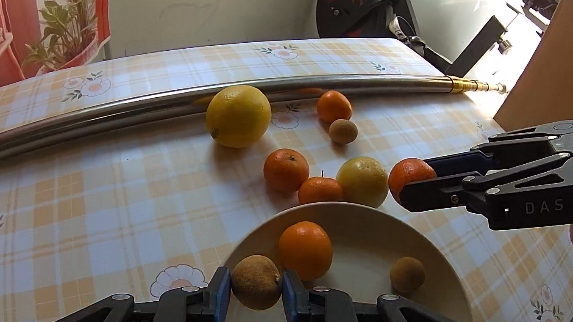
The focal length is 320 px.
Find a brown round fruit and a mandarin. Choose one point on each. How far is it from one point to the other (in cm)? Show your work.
Brown round fruit: pixel (256, 282), depth ≈ 13.5 cm
Mandarin: pixel (333, 106), depth ≈ 31.8 cm
Gap in the image plane ≈ 15.9 cm
Depth gap = 31.8 - 13.5 = 18.3 cm
Straight-line distance = √(gap in the image plane² + depth gap²) = √(15.9² + 18.3²) = 24.2 cm
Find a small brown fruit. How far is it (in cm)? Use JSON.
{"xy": [408, 275], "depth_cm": 21.0}
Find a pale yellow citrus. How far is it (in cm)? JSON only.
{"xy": [362, 182], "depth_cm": 24.1}
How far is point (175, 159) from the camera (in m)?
0.28
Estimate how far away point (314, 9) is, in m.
1.42
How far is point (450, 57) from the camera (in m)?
1.00
